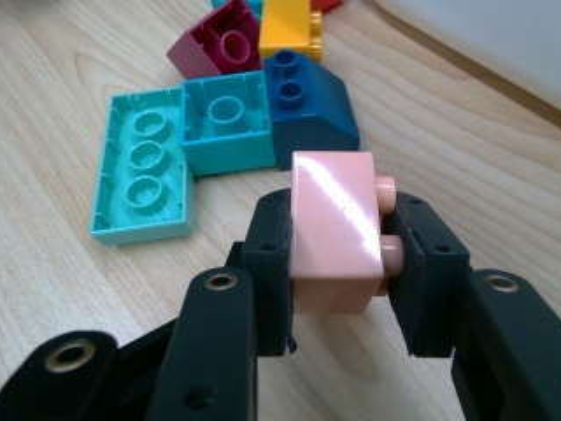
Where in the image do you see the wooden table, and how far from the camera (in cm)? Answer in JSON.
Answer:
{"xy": [23, 264], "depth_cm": 14.1}

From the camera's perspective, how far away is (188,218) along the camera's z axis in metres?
0.13

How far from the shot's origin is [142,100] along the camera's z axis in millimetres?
161

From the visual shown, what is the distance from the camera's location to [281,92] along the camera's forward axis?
127mm

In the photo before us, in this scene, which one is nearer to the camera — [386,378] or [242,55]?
[386,378]

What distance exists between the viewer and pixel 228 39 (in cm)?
16.0

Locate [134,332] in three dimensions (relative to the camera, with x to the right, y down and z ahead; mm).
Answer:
(-46, 39, 124)

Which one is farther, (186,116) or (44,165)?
(44,165)

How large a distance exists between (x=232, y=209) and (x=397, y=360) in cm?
7.6

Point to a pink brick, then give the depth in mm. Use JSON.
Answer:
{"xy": [335, 232], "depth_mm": 85}

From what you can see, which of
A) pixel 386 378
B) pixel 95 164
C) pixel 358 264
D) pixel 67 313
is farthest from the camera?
pixel 95 164

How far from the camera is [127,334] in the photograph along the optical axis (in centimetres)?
12.4

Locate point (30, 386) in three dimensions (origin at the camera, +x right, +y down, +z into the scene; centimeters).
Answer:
(-3.4, 2.4, 5.4)

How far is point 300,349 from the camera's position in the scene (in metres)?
0.12

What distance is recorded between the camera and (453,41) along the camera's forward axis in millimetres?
160

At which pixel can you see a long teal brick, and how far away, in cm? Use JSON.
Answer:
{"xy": [142, 176], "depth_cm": 14.0}

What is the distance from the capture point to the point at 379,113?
0.525 feet

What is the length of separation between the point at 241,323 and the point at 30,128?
0.16 metres

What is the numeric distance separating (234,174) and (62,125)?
0.08 meters

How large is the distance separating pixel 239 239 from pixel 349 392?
62 mm
